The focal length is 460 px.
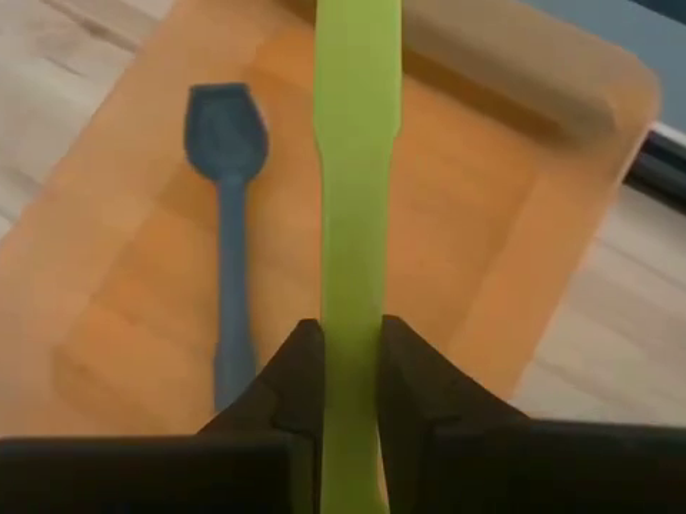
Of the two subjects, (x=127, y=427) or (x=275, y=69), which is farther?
(x=275, y=69)

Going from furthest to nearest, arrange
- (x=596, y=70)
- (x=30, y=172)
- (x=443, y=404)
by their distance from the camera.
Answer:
(x=30, y=172)
(x=596, y=70)
(x=443, y=404)

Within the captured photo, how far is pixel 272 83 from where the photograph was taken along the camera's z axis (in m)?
0.246

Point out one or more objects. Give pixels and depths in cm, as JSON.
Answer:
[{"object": "yellow-green brush", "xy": [356, 170], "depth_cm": 10.3}]

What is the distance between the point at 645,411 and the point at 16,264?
31.6 cm

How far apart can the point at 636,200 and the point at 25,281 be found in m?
0.313

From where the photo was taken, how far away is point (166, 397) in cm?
21.5

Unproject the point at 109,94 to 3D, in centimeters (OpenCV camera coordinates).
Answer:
(-12.8, -8.9, 24.1)

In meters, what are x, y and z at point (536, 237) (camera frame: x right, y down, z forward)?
(0.095, -0.010, 0.240)

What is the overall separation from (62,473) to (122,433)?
0.685 ft

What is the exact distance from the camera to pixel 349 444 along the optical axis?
0.326ft

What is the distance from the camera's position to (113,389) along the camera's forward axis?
0.703ft

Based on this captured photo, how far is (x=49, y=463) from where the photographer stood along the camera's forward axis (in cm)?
3.3

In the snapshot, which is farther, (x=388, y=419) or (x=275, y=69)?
(x=275, y=69)

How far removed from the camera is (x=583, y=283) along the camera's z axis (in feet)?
0.783

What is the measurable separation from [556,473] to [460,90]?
0.233m

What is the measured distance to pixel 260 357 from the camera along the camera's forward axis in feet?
0.726

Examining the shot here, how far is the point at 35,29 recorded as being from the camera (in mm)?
245
